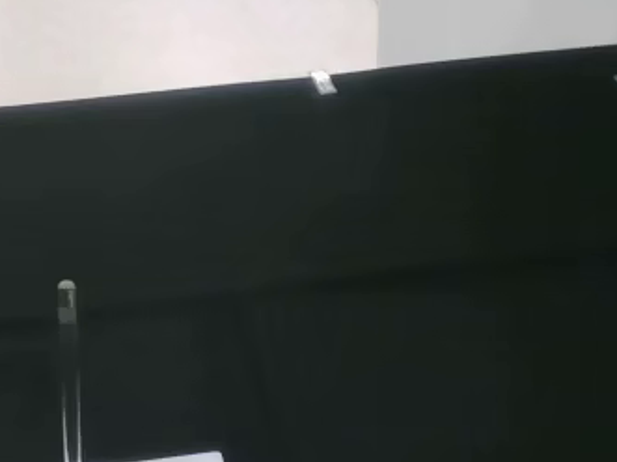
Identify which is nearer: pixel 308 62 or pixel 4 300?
pixel 4 300

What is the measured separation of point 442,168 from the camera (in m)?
1.042

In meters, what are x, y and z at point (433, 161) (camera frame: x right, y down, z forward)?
(0.113, -0.064, 1.054)

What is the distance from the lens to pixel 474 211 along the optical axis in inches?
38.93

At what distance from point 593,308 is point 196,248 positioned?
31.5 cm

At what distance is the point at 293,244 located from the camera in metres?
0.939

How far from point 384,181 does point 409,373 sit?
25.1 cm

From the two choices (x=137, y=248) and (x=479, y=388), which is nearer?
(x=479, y=388)

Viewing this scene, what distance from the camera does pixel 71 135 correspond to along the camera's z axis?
107.0 cm

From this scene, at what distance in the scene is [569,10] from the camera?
4.521ft

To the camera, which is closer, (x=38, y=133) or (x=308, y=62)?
(x=38, y=133)

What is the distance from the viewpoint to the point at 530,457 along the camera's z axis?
2.479 ft

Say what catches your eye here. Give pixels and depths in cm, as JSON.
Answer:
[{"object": "rod", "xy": [68, 429], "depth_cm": 54.2}]

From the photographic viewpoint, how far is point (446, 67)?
1205mm

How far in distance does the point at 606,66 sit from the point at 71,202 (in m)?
0.581

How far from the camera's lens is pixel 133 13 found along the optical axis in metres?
2.977

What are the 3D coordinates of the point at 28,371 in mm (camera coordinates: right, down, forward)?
(-200, 101, 803)

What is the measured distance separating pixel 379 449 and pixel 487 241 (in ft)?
0.856
